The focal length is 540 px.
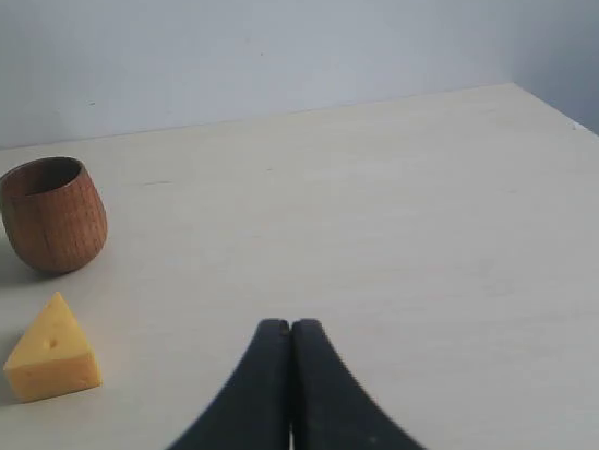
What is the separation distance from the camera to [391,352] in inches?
13.17

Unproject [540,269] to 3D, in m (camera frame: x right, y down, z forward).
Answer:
(0.171, 0.031, 0.391)

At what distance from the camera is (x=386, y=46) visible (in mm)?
636

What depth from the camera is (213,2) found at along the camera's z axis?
57.3 centimetres

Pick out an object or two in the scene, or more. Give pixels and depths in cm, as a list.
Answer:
- orange cheese-shaped wedge (52,351): 30.6 cm
- round dark wooden cup (52,214): 38.1 cm

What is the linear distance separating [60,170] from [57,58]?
217 mm

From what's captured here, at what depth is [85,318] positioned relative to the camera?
37.7 centimetres

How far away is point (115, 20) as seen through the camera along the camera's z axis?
565mm

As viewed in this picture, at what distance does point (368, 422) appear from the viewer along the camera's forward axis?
79 mm

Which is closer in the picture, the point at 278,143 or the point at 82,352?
the point at 82,352

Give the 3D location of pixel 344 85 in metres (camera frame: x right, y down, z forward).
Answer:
(0.055, -0.170, 0.655)

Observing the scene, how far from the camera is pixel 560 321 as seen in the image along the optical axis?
1.142 feet

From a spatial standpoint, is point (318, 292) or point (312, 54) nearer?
point (318, 292)

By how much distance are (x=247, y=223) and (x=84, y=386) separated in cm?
18.9

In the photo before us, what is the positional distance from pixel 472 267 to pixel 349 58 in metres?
0.338

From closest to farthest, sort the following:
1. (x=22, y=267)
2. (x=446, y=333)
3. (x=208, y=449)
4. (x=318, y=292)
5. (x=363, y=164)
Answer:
(x=208, y=449), (x=446, y=333), (x=318, y=292), (x=22, y=267), (x=363, y=164)

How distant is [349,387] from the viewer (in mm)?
89
